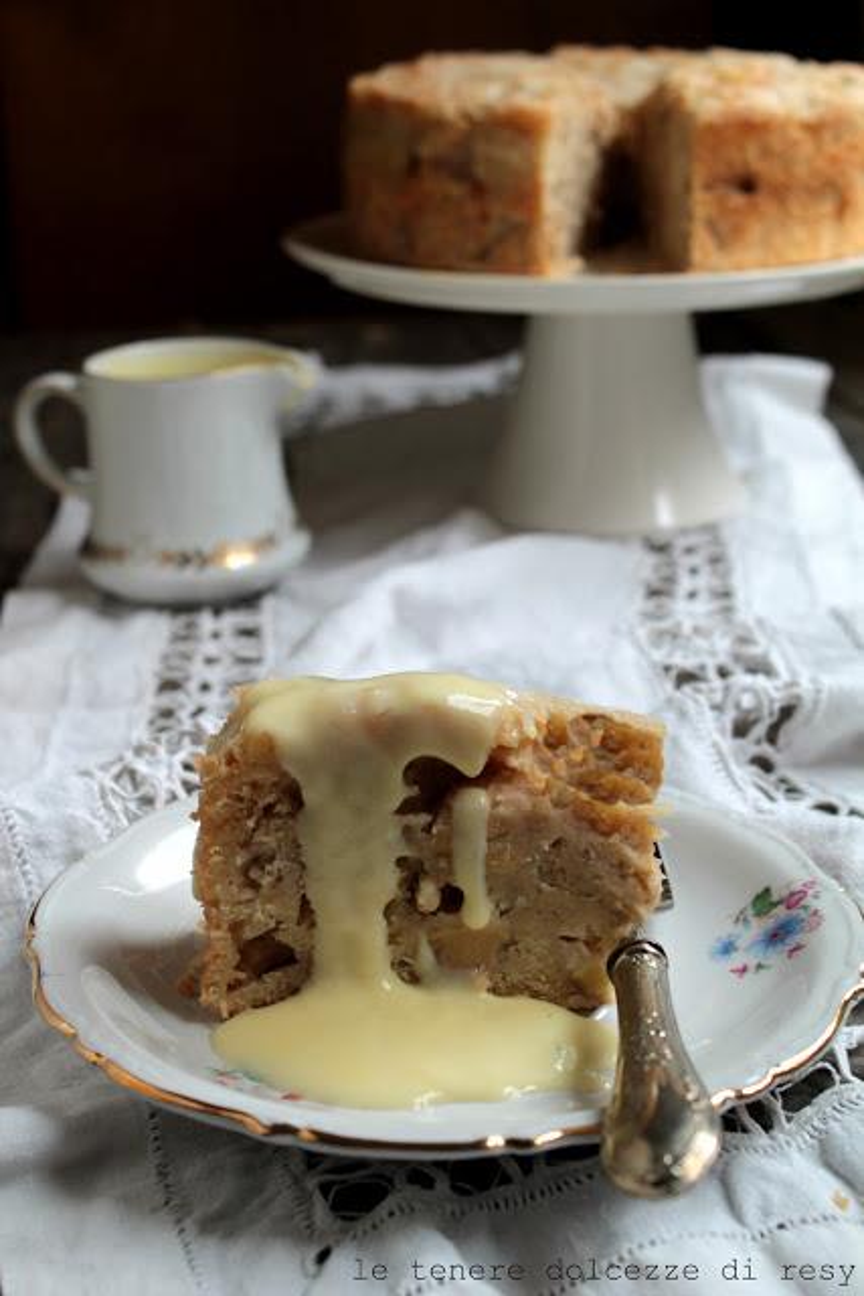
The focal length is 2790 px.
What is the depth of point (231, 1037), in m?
0.634
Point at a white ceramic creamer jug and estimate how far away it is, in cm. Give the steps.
Position in the image: (181, 464)
Opposite edges: (144, 343), (221, 598)
Size in the image = √((221 − 144)² + (598 − 343)²) = 266 px
True size ≈ 9.0 cm
Depth = focal length × true size / size in the image = 2790 × 9.0 / 266 = 94.4 cm
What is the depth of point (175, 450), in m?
0.936
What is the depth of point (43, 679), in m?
0.871
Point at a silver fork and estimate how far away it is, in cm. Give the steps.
Position in the image: (654, 1078)
Opposite edges: (654, 847), (662, 1195)
Size in the image = √((662 − 654)² + (1195 − 847)²) = 348 px
True size ≈ 7.2 cm
Depth = focal length × true size / size in the image = 2790 × 7.2 / 348 = 57.7 cm
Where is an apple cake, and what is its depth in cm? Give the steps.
Position in the image: (421, 837)
Opposite edges: (195, 853), (656, 829)
Size in the image = √((656 − 195)² + (853 − 829)²) = 462 px
True size ≈ 10.8 cm
Depth = focal length × true size / size in the image = 2790 × 10.8 / 462 = 65.2 cm
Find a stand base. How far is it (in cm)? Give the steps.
Position in the image: (610, 432)
Opposite edges: (581, 314), (636, 533)
Size in the image = √((636 − 581)² + (533 − 314)²) = 226 px
True size ≈ 8.2 cm
Depth = focal length × true size / size in the image = 2790 × 8.2 / 226 = 101.2 cm
